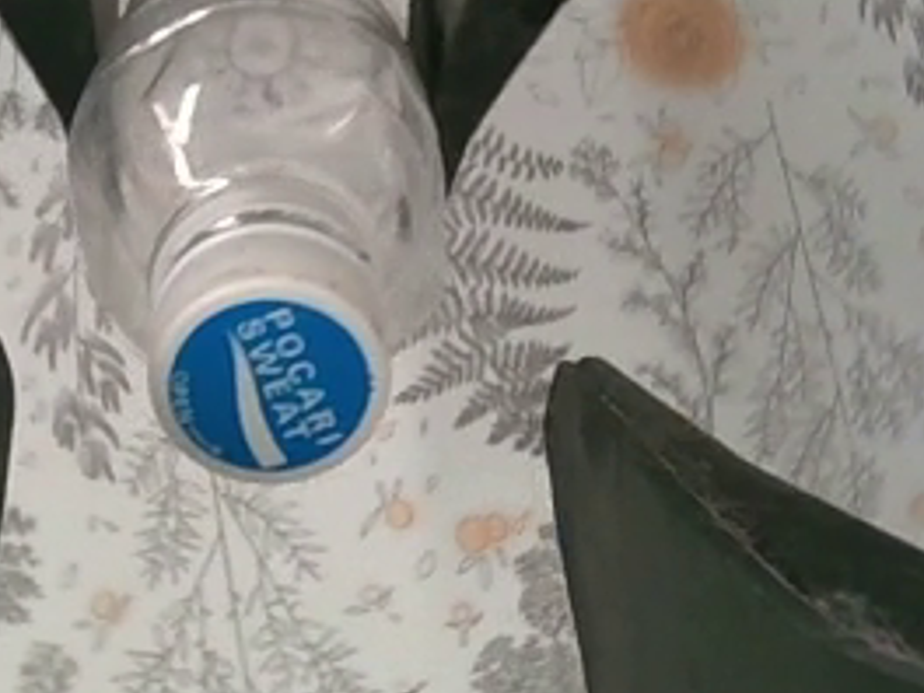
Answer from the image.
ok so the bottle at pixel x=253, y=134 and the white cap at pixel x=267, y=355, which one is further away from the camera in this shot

the bottle

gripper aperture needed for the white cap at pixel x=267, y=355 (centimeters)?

2.8 centimeters

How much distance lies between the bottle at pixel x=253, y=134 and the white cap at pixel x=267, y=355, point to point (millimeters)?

41 millimeters

